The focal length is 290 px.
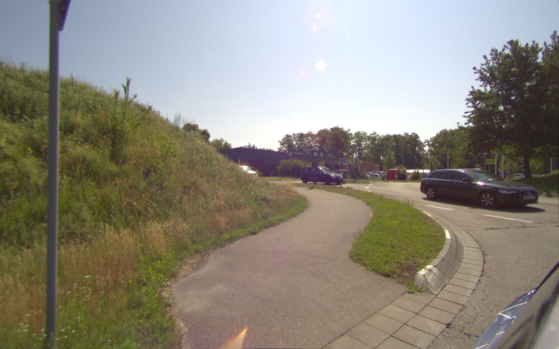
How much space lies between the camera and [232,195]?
10697mm

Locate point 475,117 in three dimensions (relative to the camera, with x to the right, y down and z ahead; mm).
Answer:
(14626, -3745, 21131)

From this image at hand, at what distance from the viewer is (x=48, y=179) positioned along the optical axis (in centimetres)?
648

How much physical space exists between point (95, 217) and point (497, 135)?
2393 centimetres

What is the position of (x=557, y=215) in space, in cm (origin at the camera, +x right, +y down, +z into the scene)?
(887, 136, 911)

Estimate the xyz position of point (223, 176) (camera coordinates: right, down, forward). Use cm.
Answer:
(-207, 18, 1148)

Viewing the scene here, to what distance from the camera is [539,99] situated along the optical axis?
61.8ft

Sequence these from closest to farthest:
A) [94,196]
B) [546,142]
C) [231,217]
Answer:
[94,196] < [231,217] < [546,142]

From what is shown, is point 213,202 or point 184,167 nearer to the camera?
point 213,202

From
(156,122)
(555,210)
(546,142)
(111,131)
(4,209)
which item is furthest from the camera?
(546,142)

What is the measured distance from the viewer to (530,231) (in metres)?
6.90

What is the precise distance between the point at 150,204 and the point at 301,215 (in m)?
4.76

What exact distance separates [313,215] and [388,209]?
2.51 metres

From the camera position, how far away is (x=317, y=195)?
16.3 meters

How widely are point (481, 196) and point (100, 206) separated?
1329cm

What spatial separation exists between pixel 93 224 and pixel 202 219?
8.22 feet

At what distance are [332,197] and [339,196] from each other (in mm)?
405

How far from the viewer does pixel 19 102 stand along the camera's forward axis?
805 centimetres

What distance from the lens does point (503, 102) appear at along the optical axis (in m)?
20.1

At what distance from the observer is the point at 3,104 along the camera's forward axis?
7.72m

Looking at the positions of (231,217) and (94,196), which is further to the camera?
(231,217)

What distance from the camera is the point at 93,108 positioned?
33.9ft
